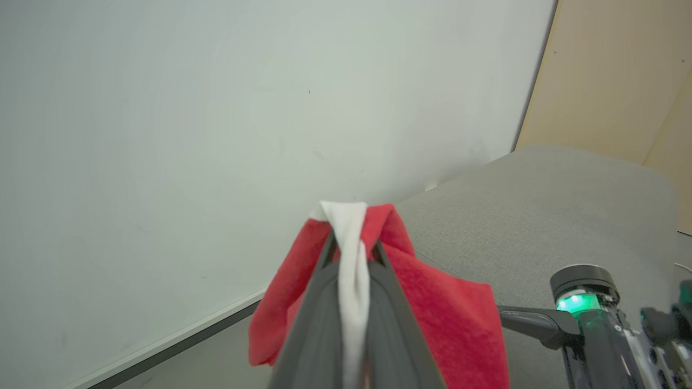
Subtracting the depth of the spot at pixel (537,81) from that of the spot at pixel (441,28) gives -47 cm.
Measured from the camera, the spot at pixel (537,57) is 124 cm away.
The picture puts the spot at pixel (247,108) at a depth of 56 cm.
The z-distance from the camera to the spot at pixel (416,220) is 64 cm.
